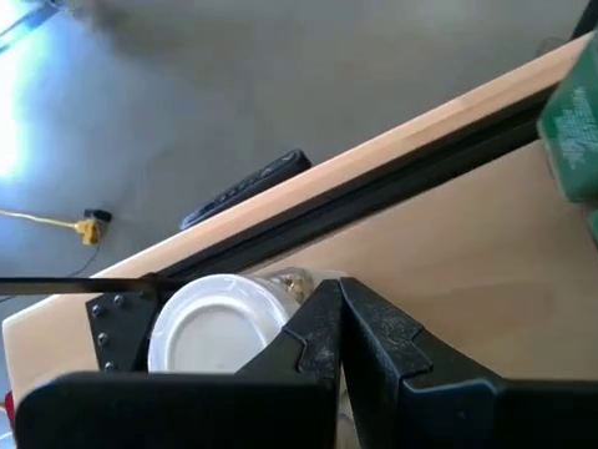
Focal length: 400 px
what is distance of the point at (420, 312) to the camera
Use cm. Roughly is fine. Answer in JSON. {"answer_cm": 19}
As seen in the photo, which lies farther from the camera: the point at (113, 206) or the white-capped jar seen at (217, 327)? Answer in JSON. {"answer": "point at (113, 206)"}
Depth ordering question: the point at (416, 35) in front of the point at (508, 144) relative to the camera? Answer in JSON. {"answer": false}
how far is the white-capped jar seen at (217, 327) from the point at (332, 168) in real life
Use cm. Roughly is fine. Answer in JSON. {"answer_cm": 15}
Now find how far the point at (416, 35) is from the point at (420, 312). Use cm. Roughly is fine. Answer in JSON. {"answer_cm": 106}
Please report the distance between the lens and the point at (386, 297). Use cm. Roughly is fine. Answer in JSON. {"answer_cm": 19}
